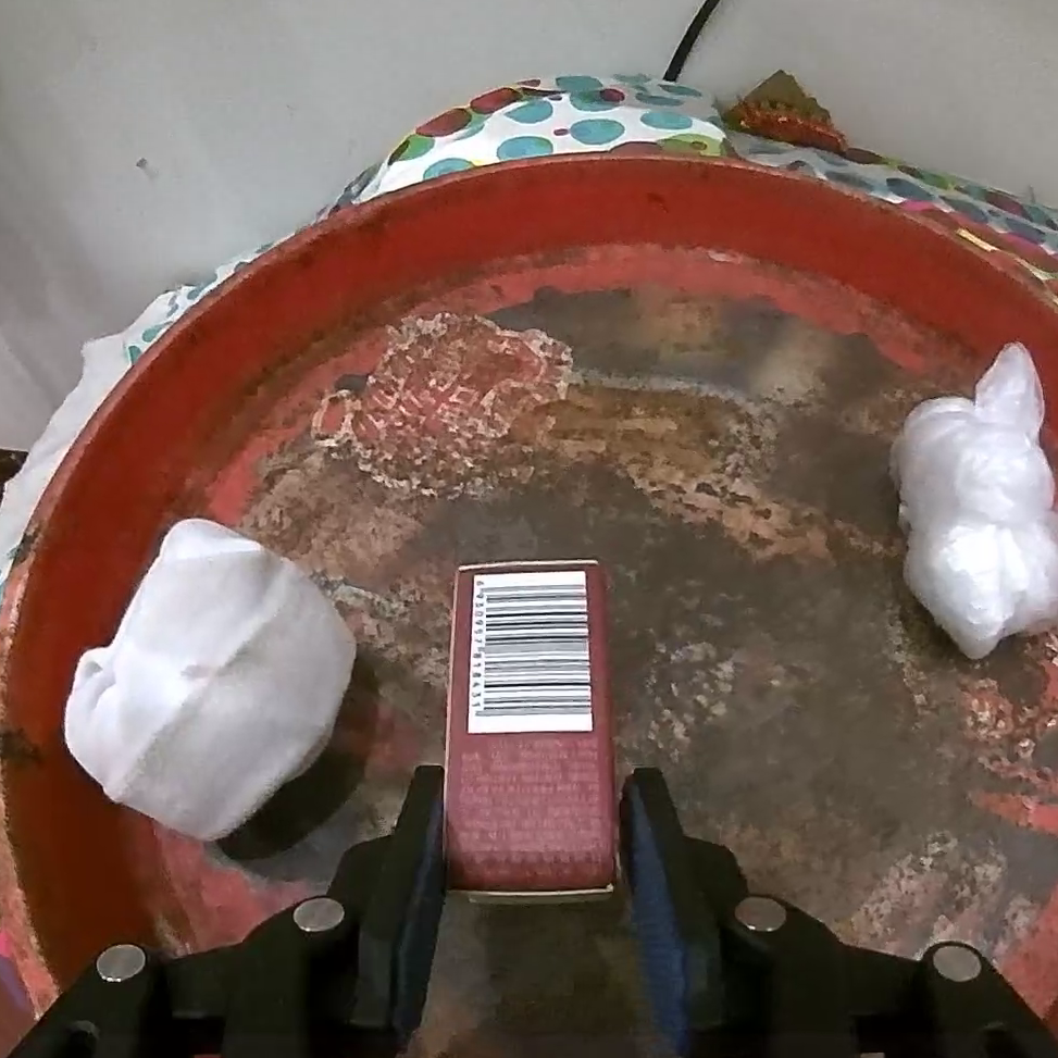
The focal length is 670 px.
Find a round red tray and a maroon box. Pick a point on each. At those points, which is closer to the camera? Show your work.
Round red tray: pixel (661, 366), depth ≈ 19.3 cm
Maroon box: pixel (529, 798), depth ≈ 10.5 cm
Depths: 10.5 < 19.3
Closer to the camera: maroon box
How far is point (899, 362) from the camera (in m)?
0.189
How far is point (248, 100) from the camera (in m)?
0.348
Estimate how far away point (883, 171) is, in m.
0.261
